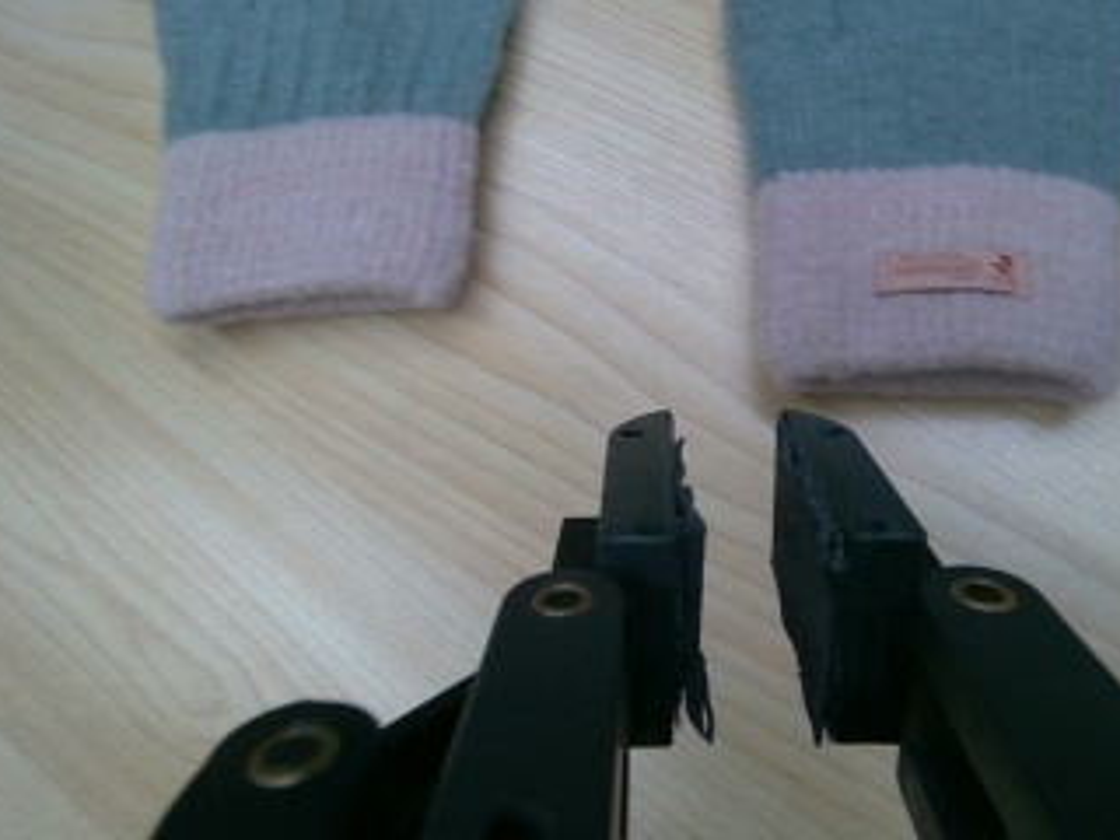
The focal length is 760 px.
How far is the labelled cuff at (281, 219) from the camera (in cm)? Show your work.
True size ~ 7.9 cm
Edges: (154, 228), (469, 207)
Apparent size = sqrt((469 - 154)**2 + (228 - 207)**2) = 316 px
Distance = focal length * true size / apparent size = 760 * 7.9 / 316 = 19.0 cm
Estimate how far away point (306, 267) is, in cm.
18.8
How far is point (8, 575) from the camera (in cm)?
18.6
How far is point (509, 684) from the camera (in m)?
0.059
